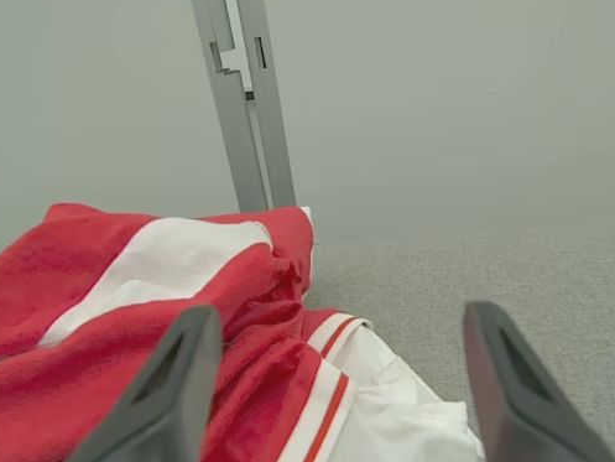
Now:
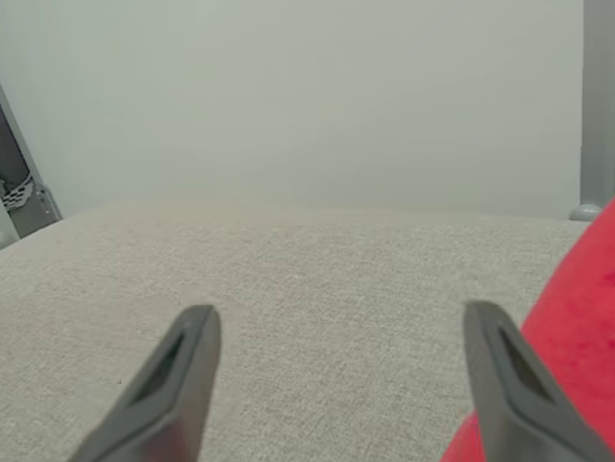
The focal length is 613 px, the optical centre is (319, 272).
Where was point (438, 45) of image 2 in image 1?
[105, 126]
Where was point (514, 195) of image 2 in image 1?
hidden
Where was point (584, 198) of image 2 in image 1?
hidden
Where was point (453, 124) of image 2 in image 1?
[131, 191]
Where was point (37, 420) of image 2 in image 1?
out of view
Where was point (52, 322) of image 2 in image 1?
out of view
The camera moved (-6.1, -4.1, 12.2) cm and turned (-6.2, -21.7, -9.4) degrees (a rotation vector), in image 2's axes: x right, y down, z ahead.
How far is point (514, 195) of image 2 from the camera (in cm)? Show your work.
Match in image 1: hidden, so can't triangulate
Depth by eye ≈ 70.6 cm
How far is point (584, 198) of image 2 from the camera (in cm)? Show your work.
Match in image 1: hidden, so can't triangulate
Depth by eye ≈ 66.8 cm
